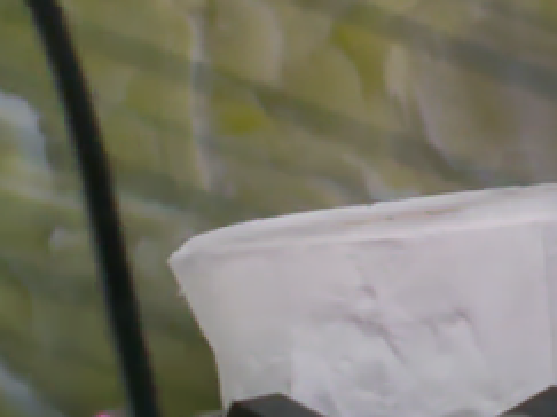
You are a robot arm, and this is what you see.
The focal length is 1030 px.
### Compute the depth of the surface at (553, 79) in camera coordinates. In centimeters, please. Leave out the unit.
35.5

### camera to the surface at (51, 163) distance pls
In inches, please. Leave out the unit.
14.0

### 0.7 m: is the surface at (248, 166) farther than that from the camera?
no

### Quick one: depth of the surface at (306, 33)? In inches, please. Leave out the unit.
14.0

